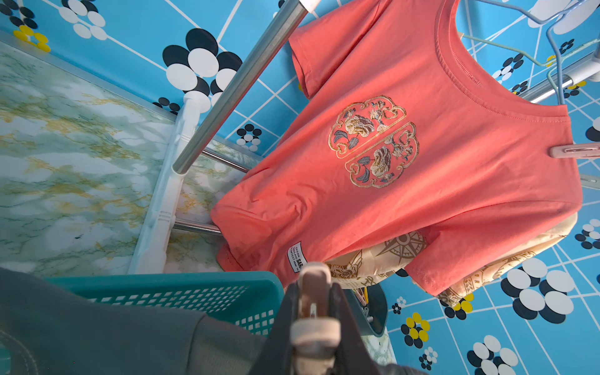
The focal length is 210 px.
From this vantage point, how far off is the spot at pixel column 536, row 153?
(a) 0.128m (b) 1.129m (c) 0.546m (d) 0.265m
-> (d) 0.265m
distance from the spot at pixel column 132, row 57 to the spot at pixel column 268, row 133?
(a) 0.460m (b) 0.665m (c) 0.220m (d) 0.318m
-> (d) 0.318m
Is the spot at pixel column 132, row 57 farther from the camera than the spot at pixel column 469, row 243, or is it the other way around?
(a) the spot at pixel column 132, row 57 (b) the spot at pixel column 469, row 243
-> (a) the spot at pixel column 132, row 57
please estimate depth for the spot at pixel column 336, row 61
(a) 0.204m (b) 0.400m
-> (b) 0.400m
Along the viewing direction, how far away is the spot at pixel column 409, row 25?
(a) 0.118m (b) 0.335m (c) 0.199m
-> (b) 0.335m
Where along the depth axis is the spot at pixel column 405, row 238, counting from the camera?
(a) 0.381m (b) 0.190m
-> (a) 0.381m
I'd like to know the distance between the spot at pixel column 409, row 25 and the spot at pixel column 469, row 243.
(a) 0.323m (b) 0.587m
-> (a) 0.323m
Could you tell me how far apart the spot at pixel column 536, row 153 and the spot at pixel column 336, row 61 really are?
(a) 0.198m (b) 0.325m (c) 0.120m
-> (b) 0.325m
